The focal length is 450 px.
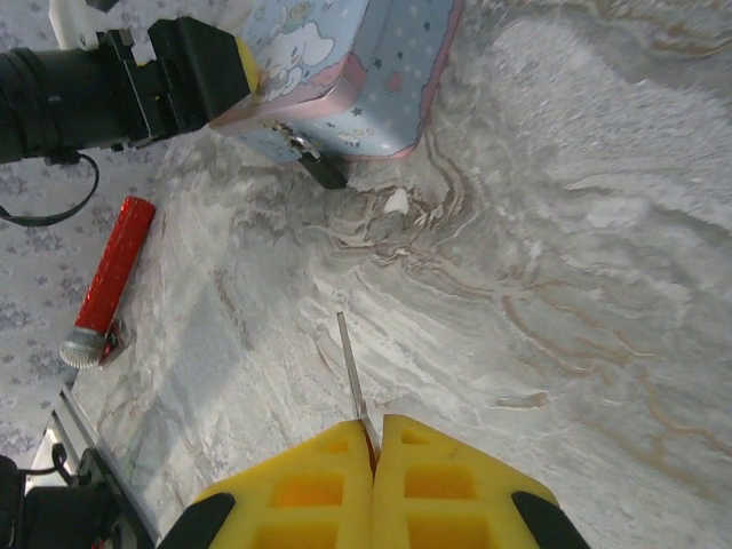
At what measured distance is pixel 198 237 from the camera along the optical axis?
493 millimetres

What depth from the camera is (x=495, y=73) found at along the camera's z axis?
0.268 metres

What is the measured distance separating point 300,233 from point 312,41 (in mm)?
139

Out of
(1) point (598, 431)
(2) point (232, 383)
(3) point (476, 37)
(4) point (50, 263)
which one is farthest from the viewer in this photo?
(4) point (50, 263)

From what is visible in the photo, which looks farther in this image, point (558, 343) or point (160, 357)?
point (160, 357)

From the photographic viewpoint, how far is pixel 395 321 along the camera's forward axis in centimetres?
26.1

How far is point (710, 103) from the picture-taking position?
0.182 meters

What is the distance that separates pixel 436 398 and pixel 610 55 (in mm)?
192

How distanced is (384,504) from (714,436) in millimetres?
146

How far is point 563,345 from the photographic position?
0.191 meters

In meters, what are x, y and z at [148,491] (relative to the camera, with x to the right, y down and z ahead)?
(-0.196, 0.194, 0.396)

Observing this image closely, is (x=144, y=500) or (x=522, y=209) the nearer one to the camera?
(x=522, y=209)

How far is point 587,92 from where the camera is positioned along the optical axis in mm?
222

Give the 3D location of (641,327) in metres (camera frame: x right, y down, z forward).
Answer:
(0.107, 0.021, 0.173)

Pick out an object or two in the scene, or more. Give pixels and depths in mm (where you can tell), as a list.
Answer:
- padlock (321,167): 323 mm
- red tube (112,272): 581 mm
- key (352,383)

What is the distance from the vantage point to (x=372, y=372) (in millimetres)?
260

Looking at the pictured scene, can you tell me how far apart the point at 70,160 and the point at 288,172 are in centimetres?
17.4

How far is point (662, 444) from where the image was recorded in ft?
0.515
